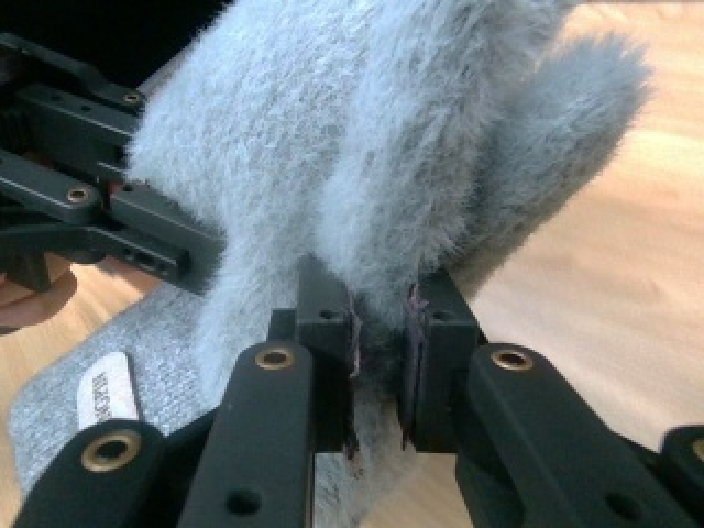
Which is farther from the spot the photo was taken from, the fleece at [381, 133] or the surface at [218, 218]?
the surface at [218, 218]
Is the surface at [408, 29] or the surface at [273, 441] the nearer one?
the surface at [273, 441]
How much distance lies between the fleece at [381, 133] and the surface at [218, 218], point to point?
5.6 centimeters
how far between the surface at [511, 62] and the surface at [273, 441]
7.3 centimeters
